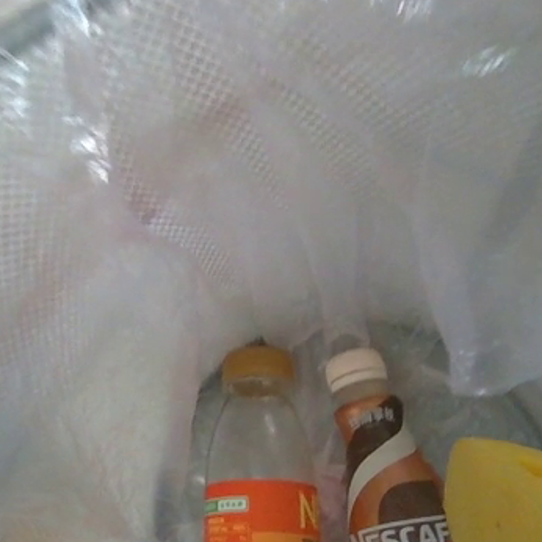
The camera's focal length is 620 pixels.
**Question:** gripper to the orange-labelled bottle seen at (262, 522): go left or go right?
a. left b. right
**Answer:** b. right

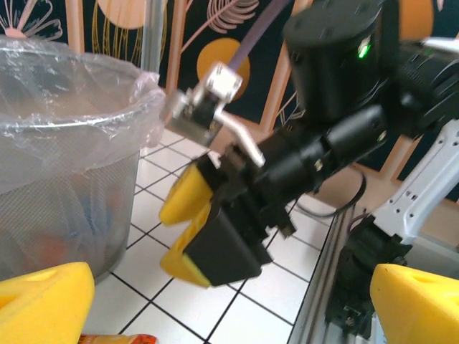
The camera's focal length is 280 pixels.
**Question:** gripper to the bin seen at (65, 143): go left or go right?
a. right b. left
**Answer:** b. left

